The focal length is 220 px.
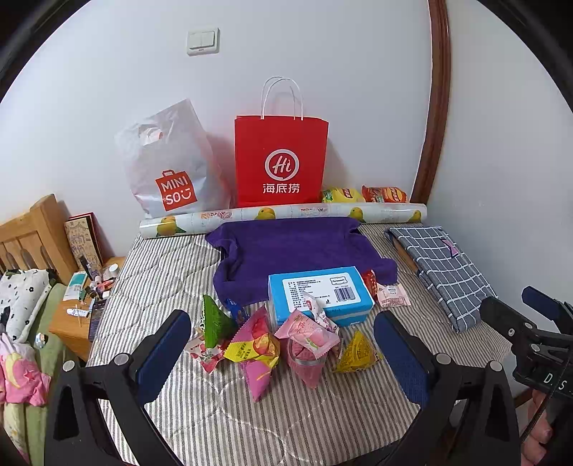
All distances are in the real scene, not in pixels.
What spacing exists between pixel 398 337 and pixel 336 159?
67.5cm

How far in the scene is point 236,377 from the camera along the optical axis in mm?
267

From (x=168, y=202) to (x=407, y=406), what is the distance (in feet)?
2.089

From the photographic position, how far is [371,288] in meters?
0.369

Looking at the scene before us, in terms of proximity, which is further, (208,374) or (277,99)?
(277,99)

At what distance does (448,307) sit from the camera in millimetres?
345

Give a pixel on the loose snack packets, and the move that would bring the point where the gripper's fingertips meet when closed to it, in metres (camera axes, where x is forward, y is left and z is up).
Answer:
[272,344], offset (0.117, 0.012, -0.080)

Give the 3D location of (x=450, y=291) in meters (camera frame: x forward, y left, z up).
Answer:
(0.368, -0.362, -0.092)

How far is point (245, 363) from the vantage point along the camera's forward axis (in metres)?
0.245

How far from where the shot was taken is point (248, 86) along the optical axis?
0.480 m

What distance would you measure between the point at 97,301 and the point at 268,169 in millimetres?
663

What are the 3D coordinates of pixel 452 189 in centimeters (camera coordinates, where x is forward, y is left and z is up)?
(59.8, -61.5, 21.6)

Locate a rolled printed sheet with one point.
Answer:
(287, 215)

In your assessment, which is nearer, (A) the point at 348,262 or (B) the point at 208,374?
(B) the point at 208,374

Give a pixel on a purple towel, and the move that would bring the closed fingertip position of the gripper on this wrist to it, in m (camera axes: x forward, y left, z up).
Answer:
(297, 247), offset (0.374, -0.035, 0.038)

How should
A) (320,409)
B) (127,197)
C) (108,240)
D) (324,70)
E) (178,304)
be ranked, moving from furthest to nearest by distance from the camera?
1. (108,240)
2. (127,197)
3. (324,70)
4. (178,304)
5. (320,409)

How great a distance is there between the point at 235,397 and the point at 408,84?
950 mm

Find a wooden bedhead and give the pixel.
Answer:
(32, 233)

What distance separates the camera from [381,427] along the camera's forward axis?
0.672 ft

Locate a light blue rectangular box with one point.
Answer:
(319,294)

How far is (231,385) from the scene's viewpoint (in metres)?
0.257

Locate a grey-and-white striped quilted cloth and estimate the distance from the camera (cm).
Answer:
[172, 272], 42.4 cm

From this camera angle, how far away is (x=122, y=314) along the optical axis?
32.2 centimetres
